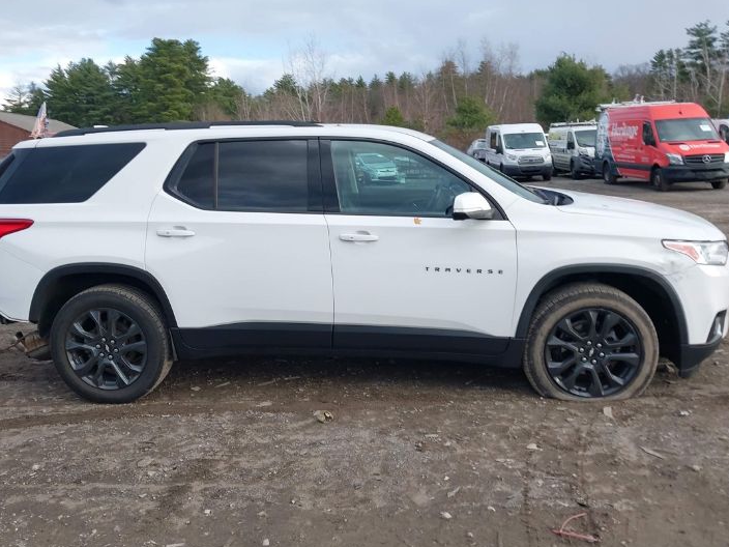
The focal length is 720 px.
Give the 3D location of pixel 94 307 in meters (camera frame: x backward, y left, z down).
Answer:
(-4.70, 1.79, 0.22)

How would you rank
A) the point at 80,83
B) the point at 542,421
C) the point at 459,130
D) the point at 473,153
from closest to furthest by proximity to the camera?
the point at 542,421
the point at 473,153
the point at 459,130
the point at 80,83

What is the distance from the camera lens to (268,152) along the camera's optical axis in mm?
4720

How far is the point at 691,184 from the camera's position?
22.0 m

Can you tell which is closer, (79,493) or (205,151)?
(79,493)

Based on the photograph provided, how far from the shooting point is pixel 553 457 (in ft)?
13.0

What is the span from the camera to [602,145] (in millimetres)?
24013

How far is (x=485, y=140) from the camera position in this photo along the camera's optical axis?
30.3m

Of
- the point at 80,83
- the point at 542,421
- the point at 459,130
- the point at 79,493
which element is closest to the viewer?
the point at 79,493

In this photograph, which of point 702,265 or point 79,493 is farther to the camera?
point 702,265

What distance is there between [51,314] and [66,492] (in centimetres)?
166

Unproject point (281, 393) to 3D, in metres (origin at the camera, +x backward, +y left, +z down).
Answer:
(-5.01, 0.58, 0.84)

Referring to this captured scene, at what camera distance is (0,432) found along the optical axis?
4470 millimetres

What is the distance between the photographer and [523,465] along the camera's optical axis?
390 cm

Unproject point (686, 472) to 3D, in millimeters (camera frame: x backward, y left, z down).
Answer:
(-3788, -1657, 1028)

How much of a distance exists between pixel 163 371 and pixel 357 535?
2.08m

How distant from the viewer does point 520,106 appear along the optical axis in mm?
59682

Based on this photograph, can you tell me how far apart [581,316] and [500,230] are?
0.76m

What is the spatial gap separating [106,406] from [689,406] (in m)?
3.81

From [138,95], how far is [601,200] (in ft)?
204

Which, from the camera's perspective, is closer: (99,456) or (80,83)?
(99,456)

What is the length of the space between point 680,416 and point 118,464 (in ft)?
11.0

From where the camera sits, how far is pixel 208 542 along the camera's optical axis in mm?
3242
